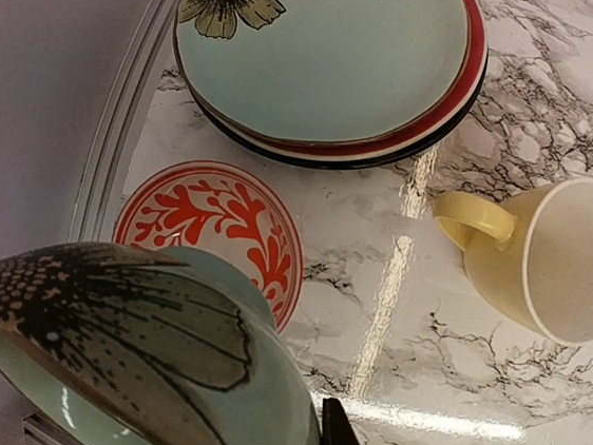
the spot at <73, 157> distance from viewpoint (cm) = 26.7
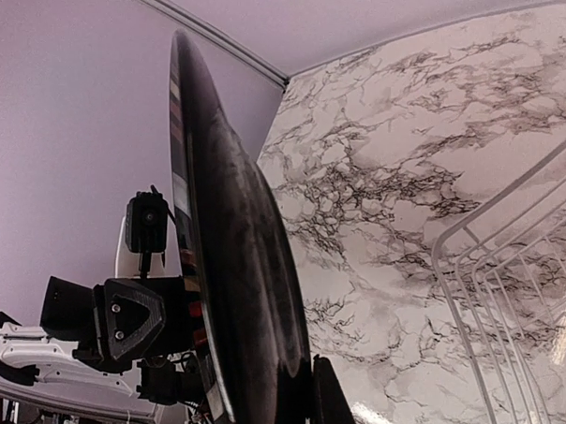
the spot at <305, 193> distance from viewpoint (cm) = 57.0
